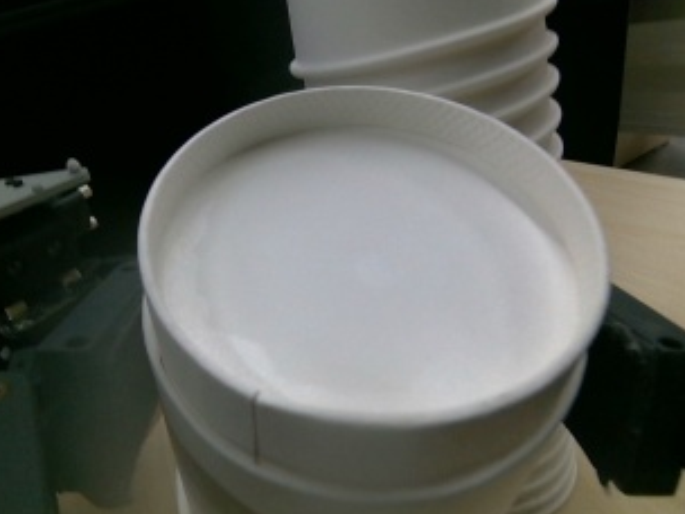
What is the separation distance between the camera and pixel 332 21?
16.6 centimetres

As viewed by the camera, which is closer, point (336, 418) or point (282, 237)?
point (336, 418)

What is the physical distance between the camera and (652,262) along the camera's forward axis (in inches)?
15.28

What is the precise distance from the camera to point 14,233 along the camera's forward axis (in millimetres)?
198

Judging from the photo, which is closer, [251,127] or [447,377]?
[447,377]

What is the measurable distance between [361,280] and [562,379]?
3.0cm

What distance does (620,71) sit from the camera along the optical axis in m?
1.437

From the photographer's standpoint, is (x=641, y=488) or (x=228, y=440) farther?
(x=641, y=488)

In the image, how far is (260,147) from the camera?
0.091m

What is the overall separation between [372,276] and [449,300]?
12 millimetres

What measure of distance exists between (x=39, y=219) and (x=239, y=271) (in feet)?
0.587

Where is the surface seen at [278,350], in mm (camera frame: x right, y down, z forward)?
(-9, 13, 67)

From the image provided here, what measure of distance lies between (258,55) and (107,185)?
0.519 m

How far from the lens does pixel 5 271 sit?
0.195m

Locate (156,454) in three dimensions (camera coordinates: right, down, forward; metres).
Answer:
(-0.123, 0.131, 0.315)

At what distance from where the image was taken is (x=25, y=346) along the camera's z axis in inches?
7.73

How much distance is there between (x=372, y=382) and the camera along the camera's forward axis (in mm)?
65

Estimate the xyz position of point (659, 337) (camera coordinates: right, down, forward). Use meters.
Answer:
(0.046, 0.012, 0.076)

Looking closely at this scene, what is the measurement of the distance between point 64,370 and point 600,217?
19.08 inches

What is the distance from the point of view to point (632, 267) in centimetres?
38.8
